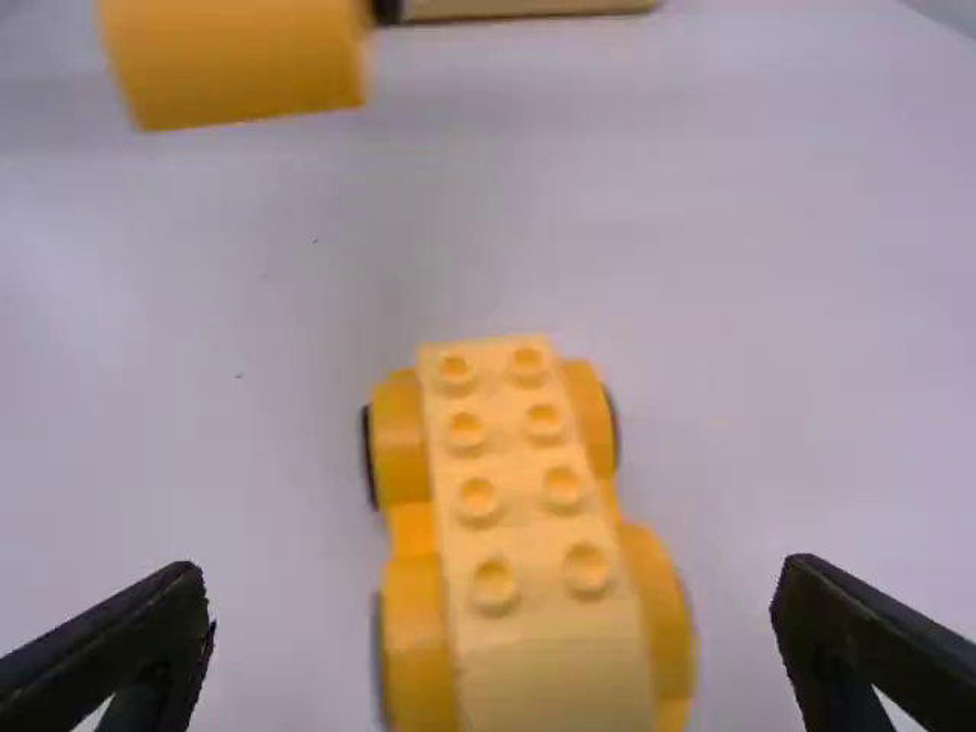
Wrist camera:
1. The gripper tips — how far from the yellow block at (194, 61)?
8.7 cm
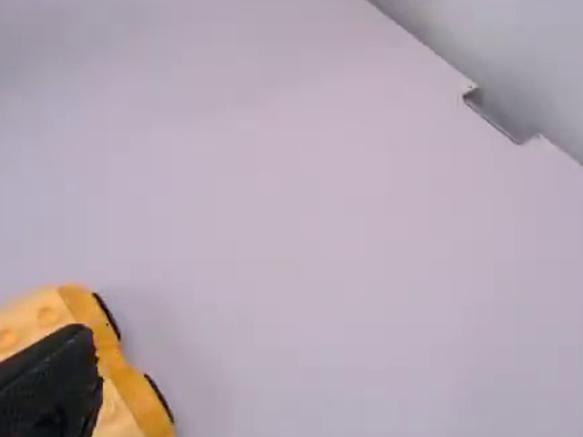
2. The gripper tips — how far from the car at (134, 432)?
14.7 cm
